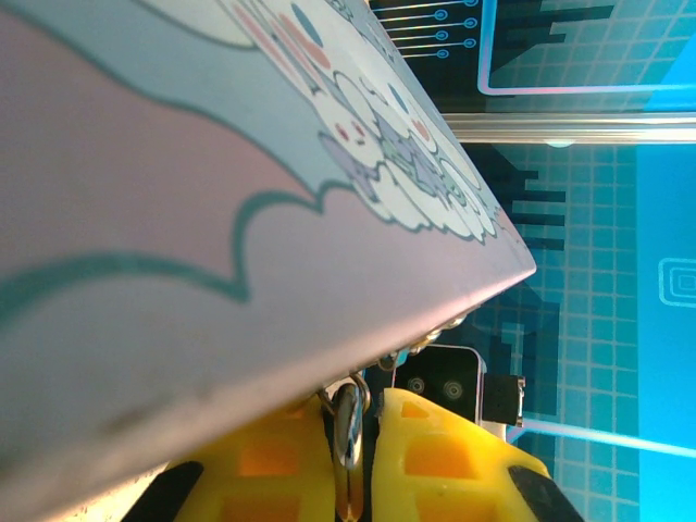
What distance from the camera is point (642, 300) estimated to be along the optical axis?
651 millimetres

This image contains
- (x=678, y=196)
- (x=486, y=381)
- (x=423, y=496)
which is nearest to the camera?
(x=423, y=496)

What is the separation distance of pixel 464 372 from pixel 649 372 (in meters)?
0.59

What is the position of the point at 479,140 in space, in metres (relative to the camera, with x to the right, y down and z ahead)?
(0.241, -0.219, 0.774)

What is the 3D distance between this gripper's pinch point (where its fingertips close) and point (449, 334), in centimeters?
64.6

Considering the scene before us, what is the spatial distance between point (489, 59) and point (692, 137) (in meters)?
0.36

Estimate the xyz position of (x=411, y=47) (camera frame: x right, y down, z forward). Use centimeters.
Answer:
(9.5, -31.9, 63.0)

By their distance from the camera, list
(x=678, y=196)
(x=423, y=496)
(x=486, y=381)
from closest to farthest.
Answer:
(x=423, y=496) < (x=486, y=381) < (x=678, y=196)

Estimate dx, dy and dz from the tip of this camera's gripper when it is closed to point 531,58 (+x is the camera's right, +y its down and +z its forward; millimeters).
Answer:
(269, -332, 524)

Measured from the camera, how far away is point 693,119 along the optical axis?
0.67 meters

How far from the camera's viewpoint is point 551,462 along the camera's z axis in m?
0.63

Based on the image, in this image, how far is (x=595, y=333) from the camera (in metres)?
0.66

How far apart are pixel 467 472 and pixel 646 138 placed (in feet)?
2.72

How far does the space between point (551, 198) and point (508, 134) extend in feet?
0.46

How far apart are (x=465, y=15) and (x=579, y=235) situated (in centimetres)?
38.9

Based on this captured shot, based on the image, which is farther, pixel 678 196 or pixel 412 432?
pixel 678 196

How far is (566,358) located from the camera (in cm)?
65.8

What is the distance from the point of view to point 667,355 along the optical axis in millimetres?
624

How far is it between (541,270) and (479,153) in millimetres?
239

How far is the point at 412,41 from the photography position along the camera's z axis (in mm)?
618

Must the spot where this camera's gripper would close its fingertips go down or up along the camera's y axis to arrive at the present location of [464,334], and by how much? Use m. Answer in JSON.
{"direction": "down", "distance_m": 0.089}

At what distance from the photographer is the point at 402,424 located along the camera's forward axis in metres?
0.07

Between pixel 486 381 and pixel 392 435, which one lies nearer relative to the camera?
pixel 392 435

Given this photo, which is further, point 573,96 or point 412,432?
point 573,96

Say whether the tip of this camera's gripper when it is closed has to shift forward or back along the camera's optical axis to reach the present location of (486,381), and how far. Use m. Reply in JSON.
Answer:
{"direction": "forward", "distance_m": 0.114}

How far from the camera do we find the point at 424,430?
0.237ft

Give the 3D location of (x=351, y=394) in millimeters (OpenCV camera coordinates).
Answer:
(1, 23, 74)
